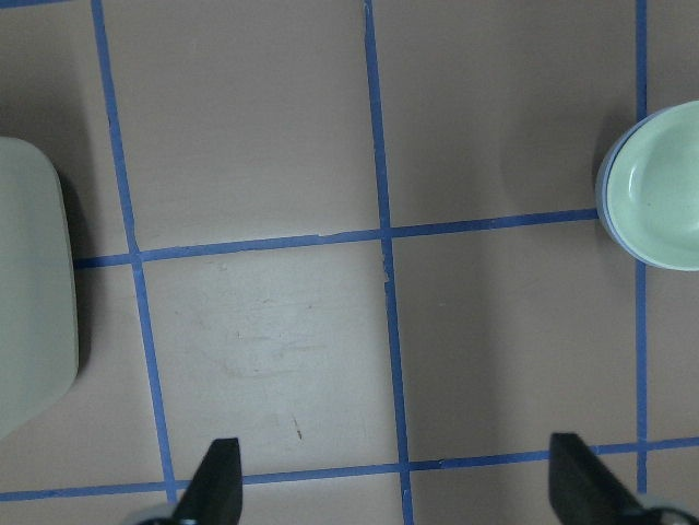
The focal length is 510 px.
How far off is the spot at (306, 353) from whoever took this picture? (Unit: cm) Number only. 49.6
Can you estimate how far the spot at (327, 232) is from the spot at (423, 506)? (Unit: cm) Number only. 29.8
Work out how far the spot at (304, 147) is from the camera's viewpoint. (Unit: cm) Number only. 46.7
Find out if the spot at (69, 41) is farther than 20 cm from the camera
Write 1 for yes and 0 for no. 1
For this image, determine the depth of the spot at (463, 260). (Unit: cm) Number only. 48.2
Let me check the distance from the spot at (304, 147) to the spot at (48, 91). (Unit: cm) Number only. 23.9
